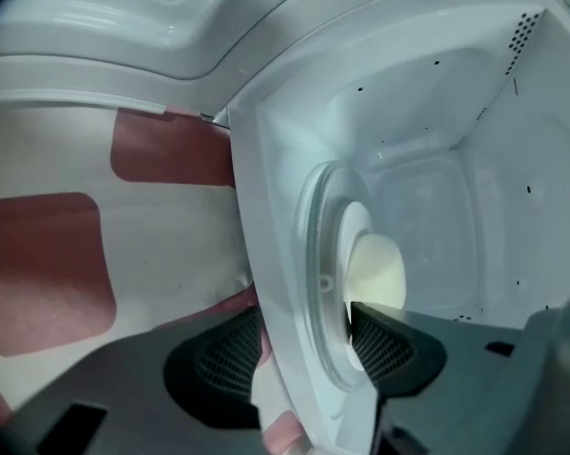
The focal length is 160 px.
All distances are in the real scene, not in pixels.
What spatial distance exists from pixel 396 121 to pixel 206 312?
0.25 m

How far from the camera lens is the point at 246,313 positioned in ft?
0.28

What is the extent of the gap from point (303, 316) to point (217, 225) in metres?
0.08

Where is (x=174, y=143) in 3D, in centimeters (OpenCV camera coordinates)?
(-7.1, -5.2, 9.0)

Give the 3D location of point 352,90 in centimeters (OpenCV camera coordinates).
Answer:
(5.0, -10.6, 9.8)

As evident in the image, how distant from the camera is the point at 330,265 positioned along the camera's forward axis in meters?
0.11

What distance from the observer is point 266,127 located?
3.46 inches

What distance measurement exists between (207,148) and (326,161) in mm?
102

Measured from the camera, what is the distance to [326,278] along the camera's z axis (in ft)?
0.34

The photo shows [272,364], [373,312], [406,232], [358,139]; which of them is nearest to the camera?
[373,312]

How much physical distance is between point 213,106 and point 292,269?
0.11 metres

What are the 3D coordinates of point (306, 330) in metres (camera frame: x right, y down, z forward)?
(0.011, 0.059, 0.085)

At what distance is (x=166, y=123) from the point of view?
0.09m

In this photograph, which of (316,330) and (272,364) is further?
(272,364)

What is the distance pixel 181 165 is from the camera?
0.09 meters

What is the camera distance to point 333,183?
130 millimetres

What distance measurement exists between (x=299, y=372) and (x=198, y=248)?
0.10m

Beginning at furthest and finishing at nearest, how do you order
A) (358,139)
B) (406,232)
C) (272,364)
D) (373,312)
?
(406,232) → (358,139) → (272,364) → (373,312)

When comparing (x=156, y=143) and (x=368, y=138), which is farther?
(x=368, y=138)

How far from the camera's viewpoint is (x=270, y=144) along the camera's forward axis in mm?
90

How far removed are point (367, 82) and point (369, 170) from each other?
0.18 m

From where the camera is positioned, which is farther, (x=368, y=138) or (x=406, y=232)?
(x=406, y=232)

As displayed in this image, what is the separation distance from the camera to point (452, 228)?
0.19 meters
